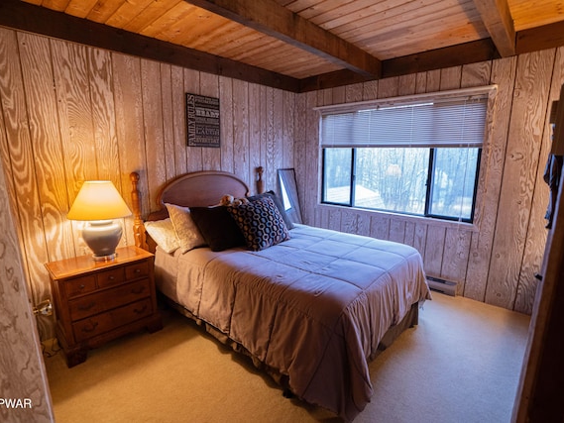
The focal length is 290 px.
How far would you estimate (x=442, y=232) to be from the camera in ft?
10.2

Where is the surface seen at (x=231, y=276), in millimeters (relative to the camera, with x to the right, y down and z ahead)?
(-359, 461, 2057)

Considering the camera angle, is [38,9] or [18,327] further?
[38,9]

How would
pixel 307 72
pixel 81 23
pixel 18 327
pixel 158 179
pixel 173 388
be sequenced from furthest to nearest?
1. pixel 307 72
2. pixel 158 179
3. pixel 81 23
4. pixel 173 388
5. pixel 18 327

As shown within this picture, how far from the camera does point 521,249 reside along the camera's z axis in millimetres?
2714

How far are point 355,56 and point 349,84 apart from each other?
27.0 inches

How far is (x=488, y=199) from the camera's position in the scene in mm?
2833

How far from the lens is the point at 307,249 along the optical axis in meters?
2.49

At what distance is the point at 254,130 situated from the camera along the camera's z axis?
11.7 ft

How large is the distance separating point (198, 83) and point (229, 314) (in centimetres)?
228

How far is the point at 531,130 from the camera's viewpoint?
101 inches

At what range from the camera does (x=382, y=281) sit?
75.9 inches

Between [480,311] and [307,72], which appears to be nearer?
[480,311]

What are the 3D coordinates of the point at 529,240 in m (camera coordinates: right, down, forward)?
(2.20, 0.26, 2.67)

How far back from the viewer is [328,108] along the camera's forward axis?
373 centimetres

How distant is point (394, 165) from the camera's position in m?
3.40

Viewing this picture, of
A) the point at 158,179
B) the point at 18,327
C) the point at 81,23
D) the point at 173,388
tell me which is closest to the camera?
the point at 18,327

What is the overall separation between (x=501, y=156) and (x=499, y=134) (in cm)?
20

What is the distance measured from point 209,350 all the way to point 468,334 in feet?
6.78

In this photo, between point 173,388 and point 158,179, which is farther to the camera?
point 158,179

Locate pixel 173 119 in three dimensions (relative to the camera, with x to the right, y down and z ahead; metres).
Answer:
(-1.06, -0.90, 2.84)

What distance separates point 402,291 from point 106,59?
9.61 feet

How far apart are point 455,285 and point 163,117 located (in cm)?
338
